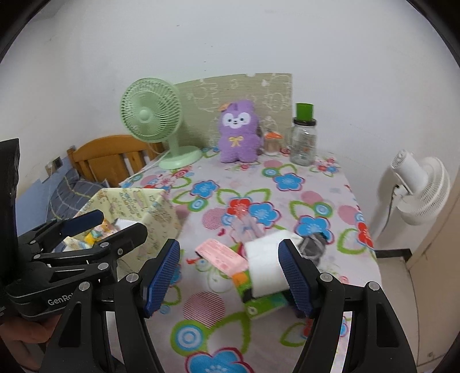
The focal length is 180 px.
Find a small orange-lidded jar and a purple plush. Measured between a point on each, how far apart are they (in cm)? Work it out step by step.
Small orange-lidded jar: at (271, 141), depth ≈ 54.7 cm
Purple plush: at (238, 131), depth ≈ 52.1 cm
Offset in the image plane ≈ 11.0 cm
Depth offset = 54.7 − 52.1 = 2.6 cm
Distance = √(offset in the image plane² + depth offset²) = √(11.0² + 2.6²) = 11.3 cm
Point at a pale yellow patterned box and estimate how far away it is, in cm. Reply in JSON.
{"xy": [161, 218], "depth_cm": 28.0}
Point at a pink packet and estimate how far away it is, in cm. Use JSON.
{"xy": [221, 255], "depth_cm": 27.9}
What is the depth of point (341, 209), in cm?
33.5
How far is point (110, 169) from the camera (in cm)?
90.3
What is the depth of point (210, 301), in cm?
22.3
